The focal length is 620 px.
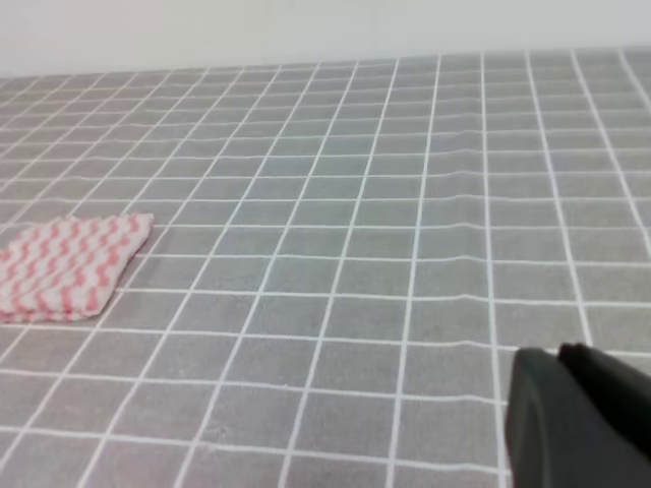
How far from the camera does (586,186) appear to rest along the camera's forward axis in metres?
0.448

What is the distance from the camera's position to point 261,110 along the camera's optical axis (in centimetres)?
65.5

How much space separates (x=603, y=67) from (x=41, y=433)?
604mm

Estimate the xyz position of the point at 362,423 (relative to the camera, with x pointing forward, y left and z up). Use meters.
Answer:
(0.297, -0.023, -0.077)

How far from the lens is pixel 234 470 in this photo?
284 mm

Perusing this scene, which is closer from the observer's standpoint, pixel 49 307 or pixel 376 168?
pixel 49 307

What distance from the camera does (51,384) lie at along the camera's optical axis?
1.137 feet

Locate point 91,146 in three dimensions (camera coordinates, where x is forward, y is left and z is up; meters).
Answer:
(0.626, 0.225, 0.116)

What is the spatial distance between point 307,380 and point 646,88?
1.496 feet

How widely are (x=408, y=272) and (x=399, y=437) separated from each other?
128mm

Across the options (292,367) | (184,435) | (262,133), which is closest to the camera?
(184,435)

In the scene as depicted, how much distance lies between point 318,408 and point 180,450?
69 millimetres

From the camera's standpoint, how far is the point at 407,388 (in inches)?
12.25

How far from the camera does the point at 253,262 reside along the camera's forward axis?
1.381 ft

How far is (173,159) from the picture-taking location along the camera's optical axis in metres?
0.579

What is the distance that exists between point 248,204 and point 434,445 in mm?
266

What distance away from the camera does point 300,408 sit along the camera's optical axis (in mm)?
309

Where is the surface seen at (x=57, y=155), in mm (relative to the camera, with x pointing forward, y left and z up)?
(619, 255, 106)

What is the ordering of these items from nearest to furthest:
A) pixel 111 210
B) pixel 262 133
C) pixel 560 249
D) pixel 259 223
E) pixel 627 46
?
pixel 560 249
pixel 259 223
pixel 111 210
pixel 262 133
pixel 627 46

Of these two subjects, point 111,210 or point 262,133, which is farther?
point 262,133

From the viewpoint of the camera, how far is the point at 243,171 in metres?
0.540

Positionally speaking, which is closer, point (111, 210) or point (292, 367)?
point (292, 367)

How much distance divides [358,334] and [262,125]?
0.333 meters
